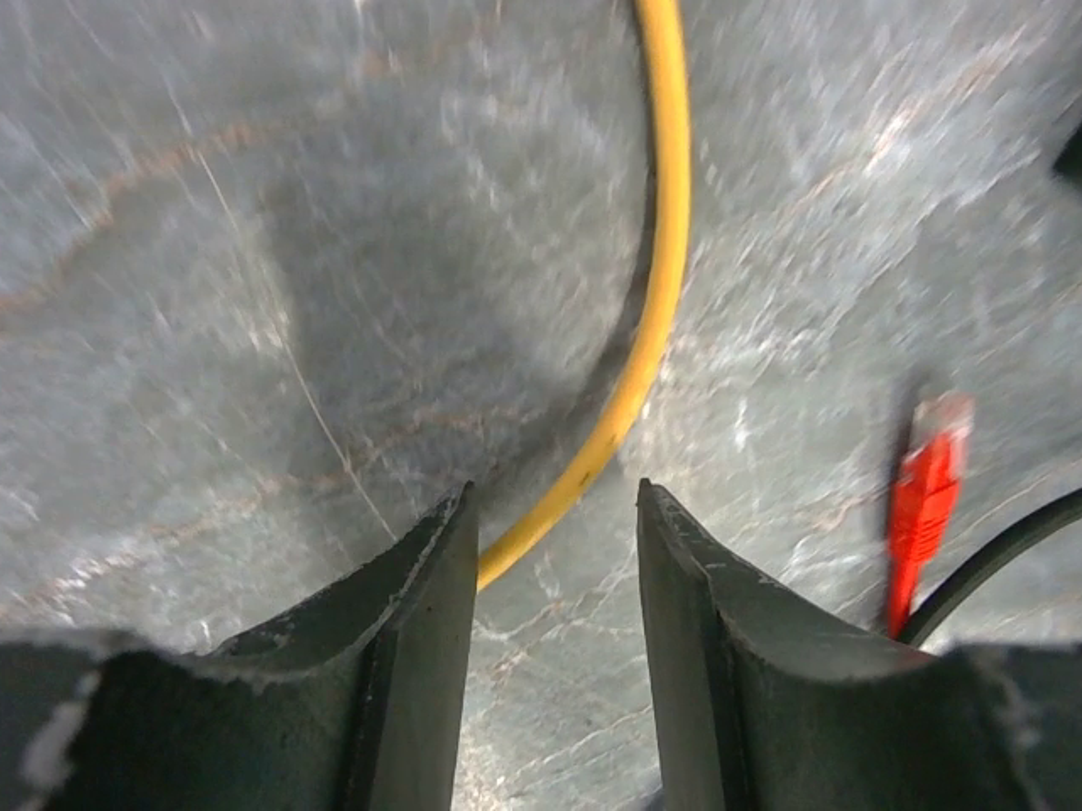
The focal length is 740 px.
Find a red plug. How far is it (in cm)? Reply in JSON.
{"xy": [932, 468], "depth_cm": 16.7}
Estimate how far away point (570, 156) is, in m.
0.134
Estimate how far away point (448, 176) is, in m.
0.131
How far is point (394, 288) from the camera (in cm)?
13.5
